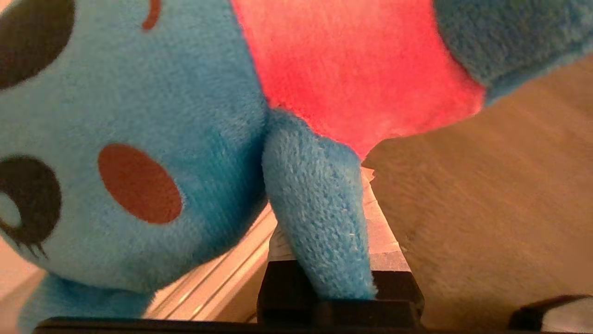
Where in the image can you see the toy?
[153, 139]

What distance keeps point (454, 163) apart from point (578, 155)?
0.494m

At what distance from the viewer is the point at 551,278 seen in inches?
33.50

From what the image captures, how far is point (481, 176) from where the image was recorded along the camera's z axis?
3.298ft

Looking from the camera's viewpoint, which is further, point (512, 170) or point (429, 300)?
point (512, 170)

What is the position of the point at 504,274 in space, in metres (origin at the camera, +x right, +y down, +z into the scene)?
(0.589, 0.295, 0.849)

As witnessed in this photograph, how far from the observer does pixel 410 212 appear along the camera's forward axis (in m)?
0.908

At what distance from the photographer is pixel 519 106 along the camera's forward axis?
1.191m

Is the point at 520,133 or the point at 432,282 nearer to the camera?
the point at 432,282

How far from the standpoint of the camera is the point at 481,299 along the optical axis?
808 millimetres

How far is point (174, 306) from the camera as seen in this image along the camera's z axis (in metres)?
0.655

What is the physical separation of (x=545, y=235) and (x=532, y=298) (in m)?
0.215

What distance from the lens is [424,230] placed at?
0.885 meters

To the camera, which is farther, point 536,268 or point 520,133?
point 520,133

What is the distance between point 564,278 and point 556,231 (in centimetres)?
14.3

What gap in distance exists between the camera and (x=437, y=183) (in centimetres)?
97.2

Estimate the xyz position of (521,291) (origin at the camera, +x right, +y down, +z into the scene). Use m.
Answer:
(0.625, 0.336, 0.831)

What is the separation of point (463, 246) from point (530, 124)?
2.083 ft
